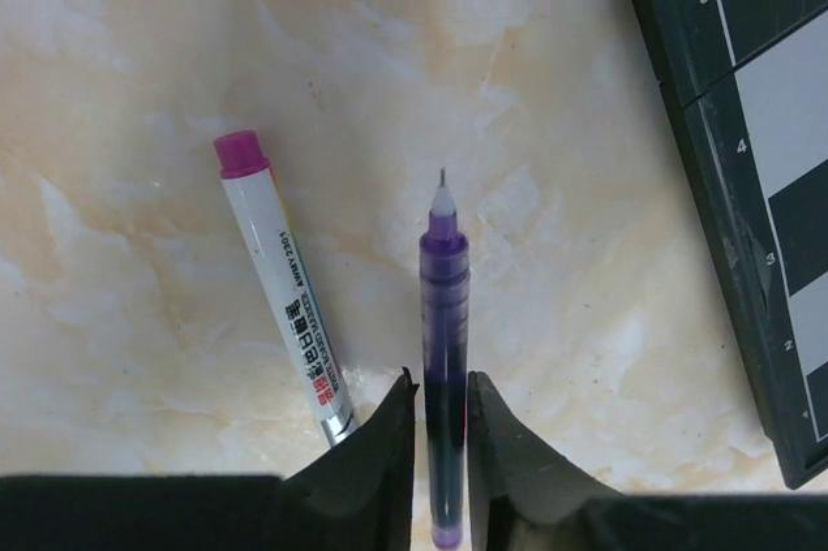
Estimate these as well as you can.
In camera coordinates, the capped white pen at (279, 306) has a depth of 13 cm.
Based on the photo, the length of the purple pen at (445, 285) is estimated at 11 cm.
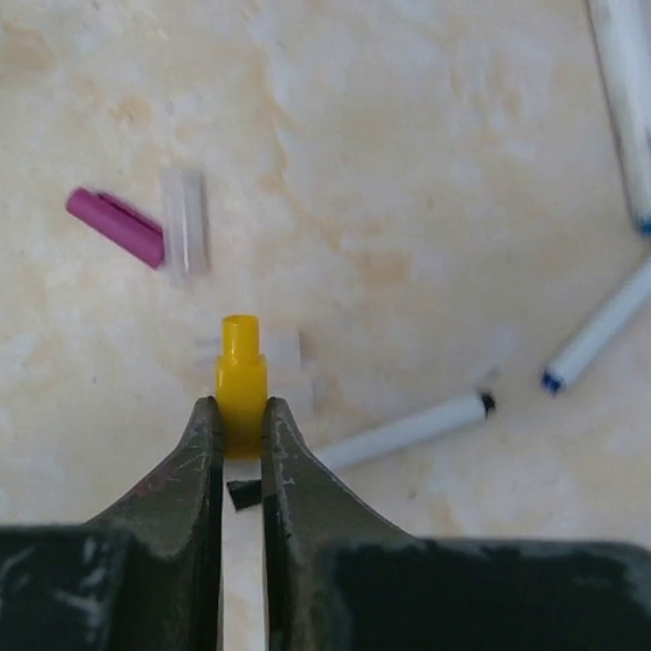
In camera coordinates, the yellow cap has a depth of 14 cm.
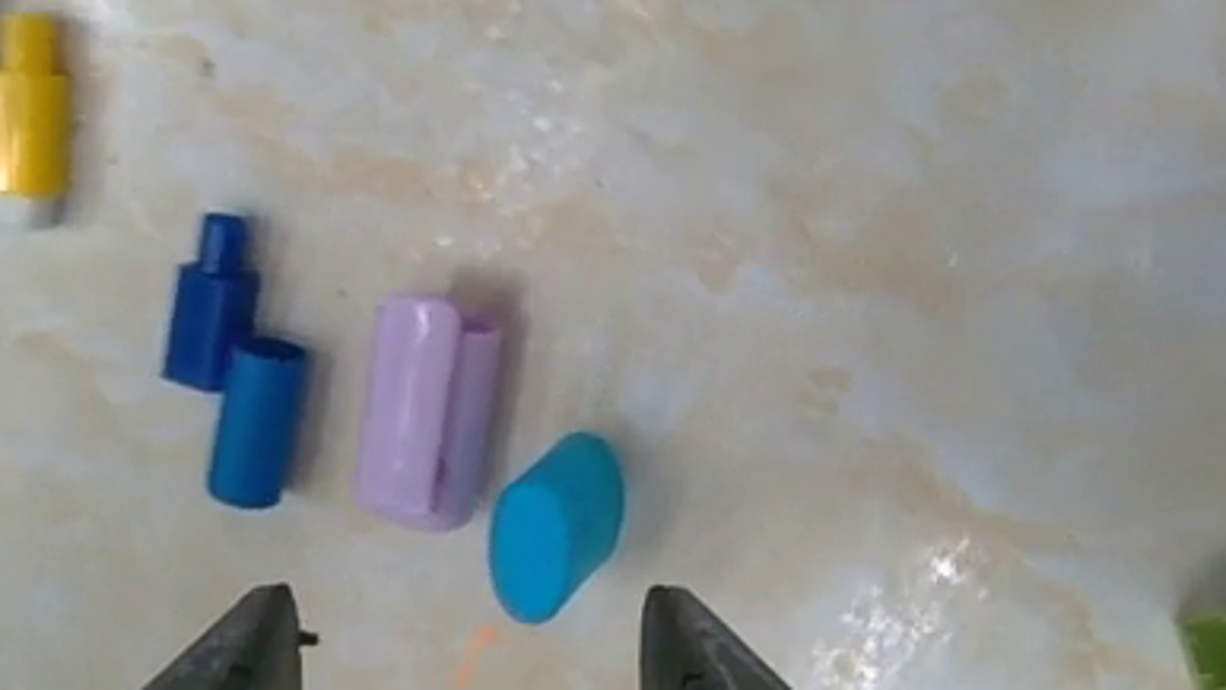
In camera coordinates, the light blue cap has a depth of 23 cm.
